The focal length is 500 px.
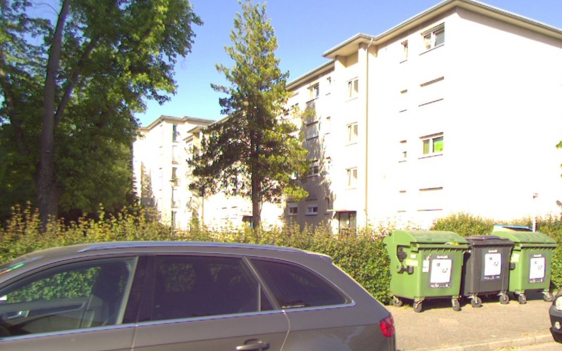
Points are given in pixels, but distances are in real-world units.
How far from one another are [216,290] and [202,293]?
12 centimetres

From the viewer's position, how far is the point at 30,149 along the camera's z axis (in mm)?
19820

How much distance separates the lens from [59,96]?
67.8 ft

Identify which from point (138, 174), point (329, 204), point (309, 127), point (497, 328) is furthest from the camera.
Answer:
point (138, 174)

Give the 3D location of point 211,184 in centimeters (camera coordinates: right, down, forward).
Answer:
(-408, 52, 3024)

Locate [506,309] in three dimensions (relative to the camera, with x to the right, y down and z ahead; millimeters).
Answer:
(4062, 2316, 8707)

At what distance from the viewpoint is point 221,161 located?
2948 centimetres

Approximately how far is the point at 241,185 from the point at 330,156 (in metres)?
6.27

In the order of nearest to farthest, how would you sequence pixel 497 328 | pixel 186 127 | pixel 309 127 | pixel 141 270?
pixel 141 270, pixel 497 328, pixel 309 127, pixel 186 127

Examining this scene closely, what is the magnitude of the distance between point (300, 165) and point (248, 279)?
2575cm

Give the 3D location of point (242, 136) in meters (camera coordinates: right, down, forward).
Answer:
(-2.29, -2.17, 30.43)

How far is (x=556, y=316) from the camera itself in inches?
258

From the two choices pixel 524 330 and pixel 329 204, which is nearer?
pixel 524 330

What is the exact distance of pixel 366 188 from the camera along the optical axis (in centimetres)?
2950

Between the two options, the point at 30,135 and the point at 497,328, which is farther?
the point at 30,135

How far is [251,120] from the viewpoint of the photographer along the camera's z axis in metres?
28.2

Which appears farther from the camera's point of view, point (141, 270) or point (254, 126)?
point (254, 126)

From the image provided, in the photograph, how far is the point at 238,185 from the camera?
33.0 m

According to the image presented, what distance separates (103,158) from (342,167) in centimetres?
1563

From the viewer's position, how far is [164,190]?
63994 mm

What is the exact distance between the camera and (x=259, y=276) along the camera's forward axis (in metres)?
3.23

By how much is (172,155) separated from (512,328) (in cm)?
6055

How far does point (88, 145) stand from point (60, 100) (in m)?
2.33
